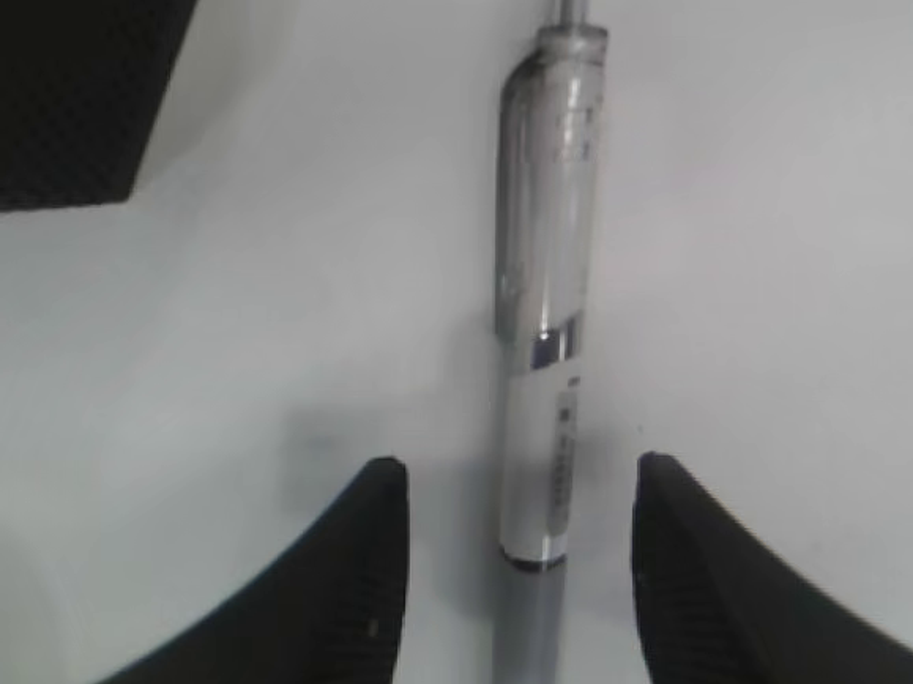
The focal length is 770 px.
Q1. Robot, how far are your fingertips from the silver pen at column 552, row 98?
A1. 64 millimeters

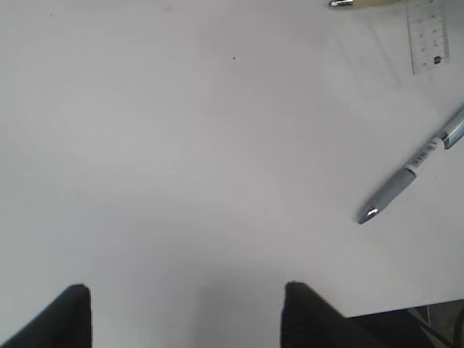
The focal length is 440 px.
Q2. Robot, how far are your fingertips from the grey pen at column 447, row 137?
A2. 316 millimeters

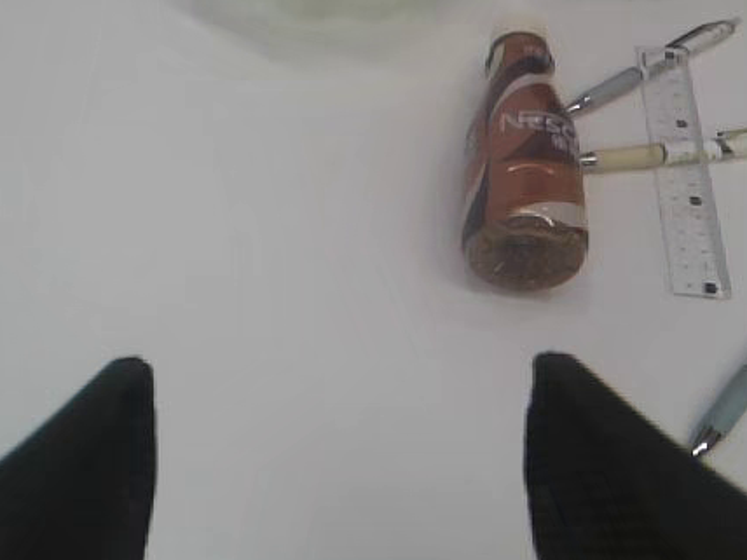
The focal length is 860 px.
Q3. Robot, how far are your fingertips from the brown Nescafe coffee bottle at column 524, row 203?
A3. 272 millimeters

